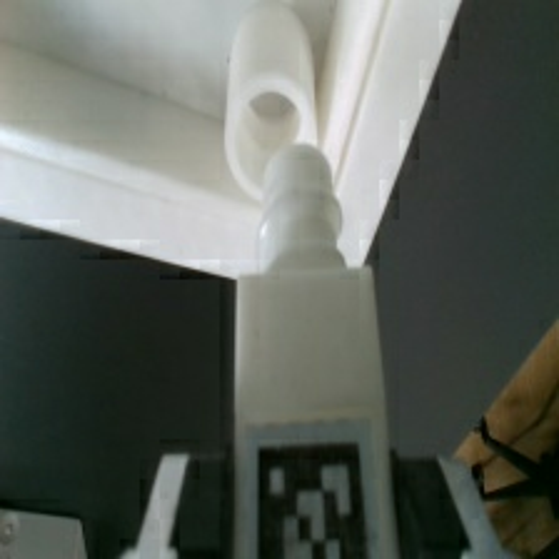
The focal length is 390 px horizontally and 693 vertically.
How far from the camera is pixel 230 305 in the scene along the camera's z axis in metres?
0.226

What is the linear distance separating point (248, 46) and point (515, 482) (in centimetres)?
215.5

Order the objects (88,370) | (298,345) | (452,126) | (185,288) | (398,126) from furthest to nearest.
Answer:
(88,370)
(185,288)
(452,126)
(398,126)
(298,345)

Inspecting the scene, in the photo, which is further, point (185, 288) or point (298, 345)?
point (185, 288)

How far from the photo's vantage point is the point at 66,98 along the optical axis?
5.84 inches

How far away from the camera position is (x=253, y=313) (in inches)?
3.13

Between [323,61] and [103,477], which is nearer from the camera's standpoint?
[323,61]

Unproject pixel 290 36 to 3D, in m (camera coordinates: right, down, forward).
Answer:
(0.003, -0.048, 0.141)

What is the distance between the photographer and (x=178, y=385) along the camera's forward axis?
0.856 feet

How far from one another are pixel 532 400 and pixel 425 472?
194.3 centimetres

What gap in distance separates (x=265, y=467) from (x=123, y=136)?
0.109m

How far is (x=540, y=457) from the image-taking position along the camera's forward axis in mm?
1758

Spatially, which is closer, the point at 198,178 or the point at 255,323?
the point at 255,323

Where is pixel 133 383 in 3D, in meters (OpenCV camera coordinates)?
(-0.098, 0.040, 0.259)

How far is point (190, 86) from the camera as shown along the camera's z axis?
0.159m

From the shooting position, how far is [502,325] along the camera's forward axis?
0.793 feet

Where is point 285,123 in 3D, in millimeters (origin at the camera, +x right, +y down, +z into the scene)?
(1, -34, 156)

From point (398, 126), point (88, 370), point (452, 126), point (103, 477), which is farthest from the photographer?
point (103, 477)

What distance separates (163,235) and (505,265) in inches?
7.08

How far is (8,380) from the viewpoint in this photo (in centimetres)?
25.4

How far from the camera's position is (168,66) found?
0.155 meters

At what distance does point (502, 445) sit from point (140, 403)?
6.249 feet

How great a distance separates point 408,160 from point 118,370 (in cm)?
18.8
